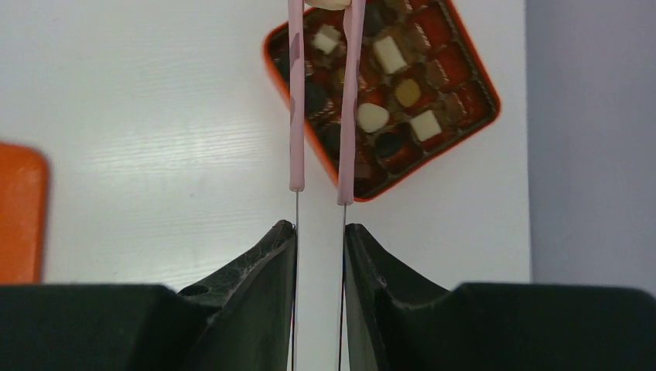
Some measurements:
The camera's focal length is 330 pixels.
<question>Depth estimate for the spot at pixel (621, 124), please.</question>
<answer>32.7 cm</answer>
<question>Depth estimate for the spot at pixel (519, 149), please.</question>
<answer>40.4 cm</answer>
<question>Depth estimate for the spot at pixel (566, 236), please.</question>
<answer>41.3 cm</answer>
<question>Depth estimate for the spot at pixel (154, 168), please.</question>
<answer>34.6 cm</answer>
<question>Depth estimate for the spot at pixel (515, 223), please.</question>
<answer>41.4 cm</answer>
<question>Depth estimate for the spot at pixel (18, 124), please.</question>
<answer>32.4 cm</answer>
